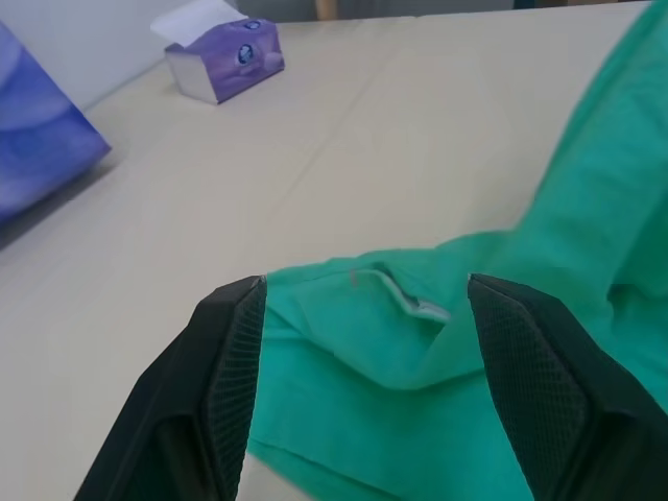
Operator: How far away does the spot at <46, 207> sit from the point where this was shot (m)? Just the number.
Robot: 0.410
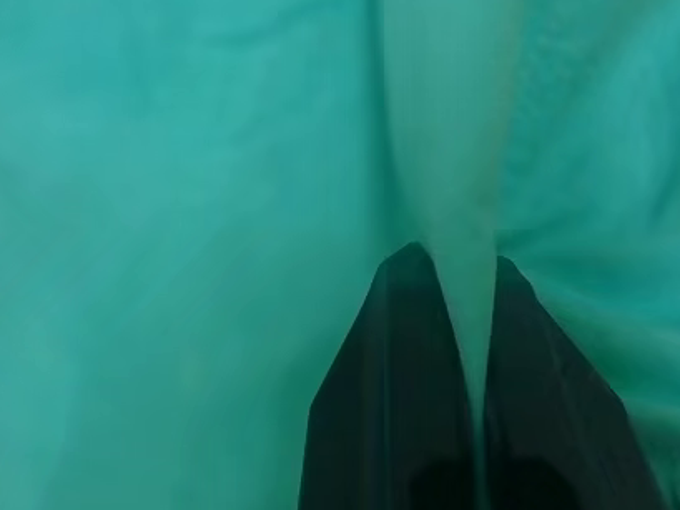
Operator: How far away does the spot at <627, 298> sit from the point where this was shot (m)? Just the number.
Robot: 0.100
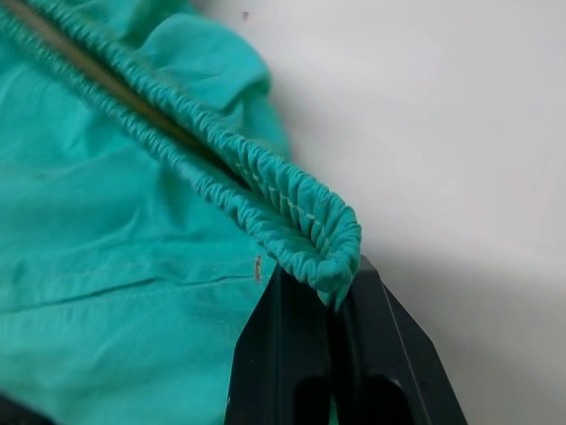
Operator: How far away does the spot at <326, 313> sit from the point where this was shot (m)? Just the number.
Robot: 0.066
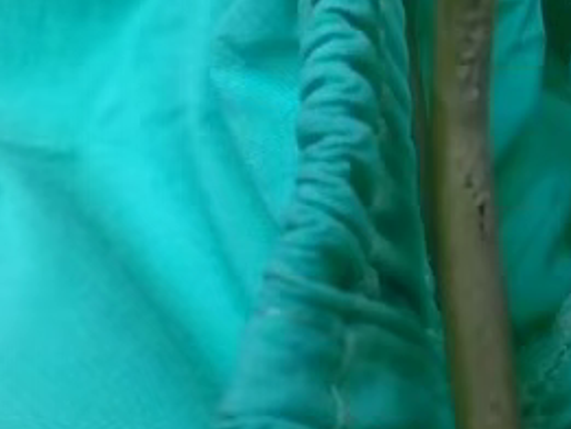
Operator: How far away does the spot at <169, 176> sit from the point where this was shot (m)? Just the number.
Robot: 0.110
